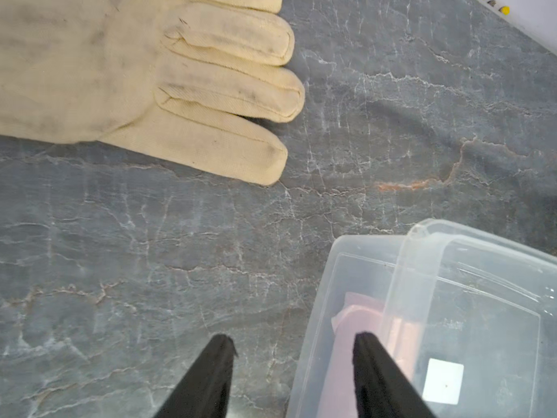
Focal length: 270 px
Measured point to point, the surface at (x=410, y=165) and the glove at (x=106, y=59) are 218 mm apart.
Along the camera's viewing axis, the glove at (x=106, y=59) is 144 mm out.
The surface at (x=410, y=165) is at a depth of 220 mm.
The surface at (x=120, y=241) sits 156 mm from the camera.
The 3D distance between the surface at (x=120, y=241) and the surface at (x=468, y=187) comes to 277 mm.
